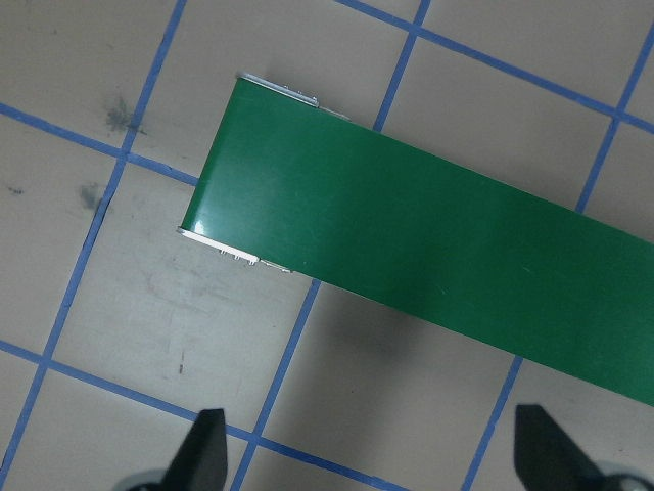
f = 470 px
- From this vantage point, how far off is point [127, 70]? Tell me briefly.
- I'd say 0.500 m.
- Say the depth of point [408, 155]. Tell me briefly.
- Point [408, 155] sits about 0.444 m away.
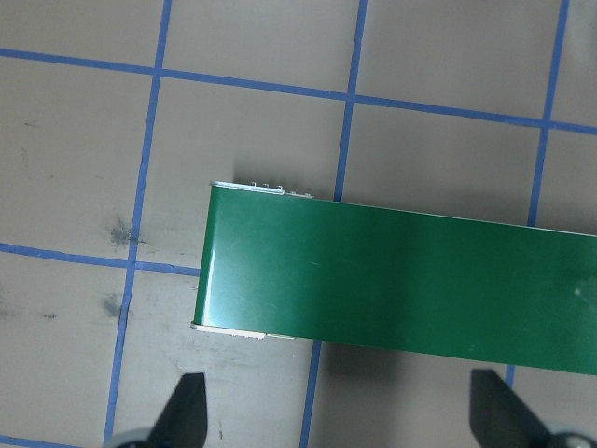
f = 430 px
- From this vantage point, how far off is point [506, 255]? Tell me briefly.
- I'd say 0.461 m.
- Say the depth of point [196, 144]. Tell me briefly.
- Point [196, 144] sits about 0.534 m away.
